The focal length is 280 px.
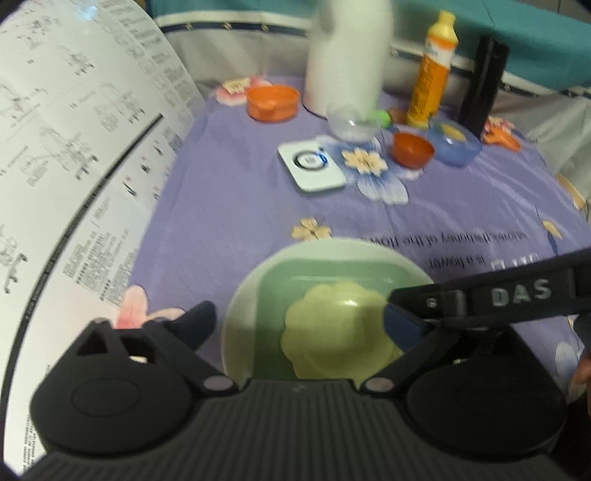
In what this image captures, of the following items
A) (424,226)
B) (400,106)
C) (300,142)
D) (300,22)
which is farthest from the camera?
(400,106)

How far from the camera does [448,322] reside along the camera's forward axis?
0.09m

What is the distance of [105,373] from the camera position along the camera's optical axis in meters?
0.05

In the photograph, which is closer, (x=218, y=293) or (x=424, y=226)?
(x=218, y=293)

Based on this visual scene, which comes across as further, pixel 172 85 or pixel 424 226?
pixel 172 85

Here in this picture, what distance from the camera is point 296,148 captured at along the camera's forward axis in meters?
0.34

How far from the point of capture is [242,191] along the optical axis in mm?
308

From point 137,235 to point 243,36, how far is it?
454 millimetres

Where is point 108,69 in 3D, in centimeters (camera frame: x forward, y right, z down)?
(28.2, -28.7, -25.3)

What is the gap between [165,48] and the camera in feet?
1.40

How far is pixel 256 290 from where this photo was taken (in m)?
0.21

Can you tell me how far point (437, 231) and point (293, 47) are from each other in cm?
44.6

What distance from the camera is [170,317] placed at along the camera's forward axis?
21.0 centimetres

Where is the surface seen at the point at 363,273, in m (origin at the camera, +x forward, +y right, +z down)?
(0.232, 0.057, 0.032)

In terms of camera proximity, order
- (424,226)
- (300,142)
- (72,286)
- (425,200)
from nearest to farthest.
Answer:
1. (72,286)
2. (424,226)
3. (425,200)
4. (300,142)

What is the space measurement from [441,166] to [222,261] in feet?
1.13

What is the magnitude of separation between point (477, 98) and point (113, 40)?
670mm

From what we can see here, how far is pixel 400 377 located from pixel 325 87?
441 millimetres

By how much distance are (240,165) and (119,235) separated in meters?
0.17

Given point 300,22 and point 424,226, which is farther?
point 300,22

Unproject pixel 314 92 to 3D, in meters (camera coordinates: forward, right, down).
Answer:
(0.421, 0.028, -0.244)

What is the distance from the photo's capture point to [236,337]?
0.18 meters

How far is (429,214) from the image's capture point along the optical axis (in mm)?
302
